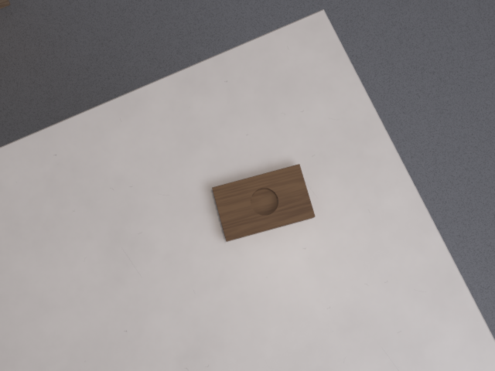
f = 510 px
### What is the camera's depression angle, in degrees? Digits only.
80

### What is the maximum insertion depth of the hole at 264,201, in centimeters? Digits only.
0.7

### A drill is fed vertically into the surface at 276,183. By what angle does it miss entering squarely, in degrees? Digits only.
0

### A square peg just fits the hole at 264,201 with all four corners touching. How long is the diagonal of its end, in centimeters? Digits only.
3.1

